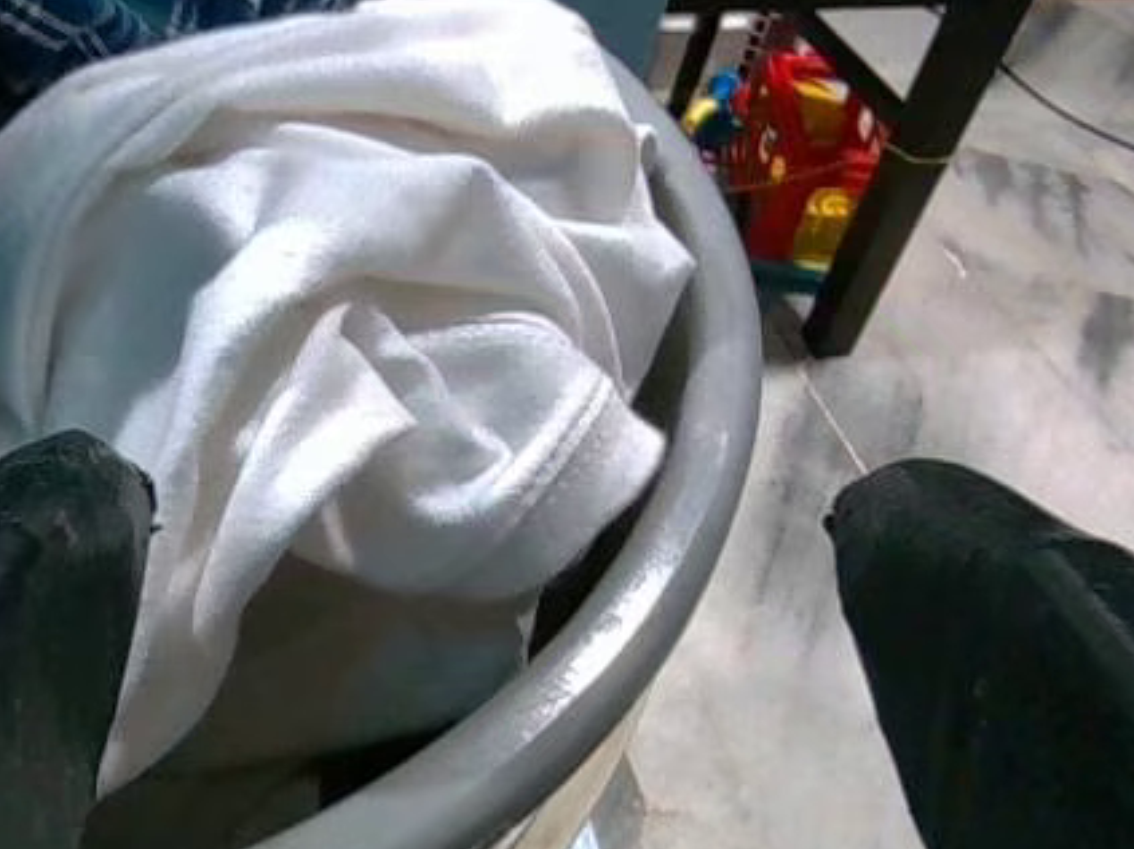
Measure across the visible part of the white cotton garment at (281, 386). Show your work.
Physical size ≈ 8.2 cm
Opposite edges: (129, 57), (374, 587)
Size in pixels = √((374 - 129)² + (587 - 57)²) = 584 px
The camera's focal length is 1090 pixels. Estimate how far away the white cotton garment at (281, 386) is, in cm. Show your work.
Distance = focal length × physical size / size in pixels = 1090 × 8.2 / 584 = 15.3 cm
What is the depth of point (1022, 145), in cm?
128.6
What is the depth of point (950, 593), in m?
0.084
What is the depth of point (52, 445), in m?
0.097
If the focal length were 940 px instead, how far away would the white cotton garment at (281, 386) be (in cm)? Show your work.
Distance = focal length × physical size / size in pixels = 940 × 8.2 / 584 = 13.2 cm
